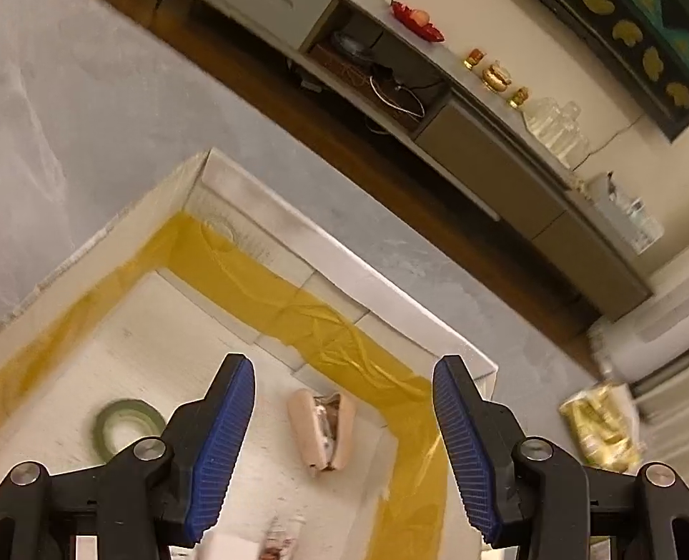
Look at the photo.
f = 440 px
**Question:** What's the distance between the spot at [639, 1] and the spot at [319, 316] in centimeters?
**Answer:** That's roughly 164.9cm.

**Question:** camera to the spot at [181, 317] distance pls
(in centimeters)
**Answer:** Somewhere near 29.5cm.

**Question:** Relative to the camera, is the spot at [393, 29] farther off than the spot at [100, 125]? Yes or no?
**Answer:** Yes

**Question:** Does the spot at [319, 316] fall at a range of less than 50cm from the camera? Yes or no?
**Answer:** Yes

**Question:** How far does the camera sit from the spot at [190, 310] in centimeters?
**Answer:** 30.2cm.

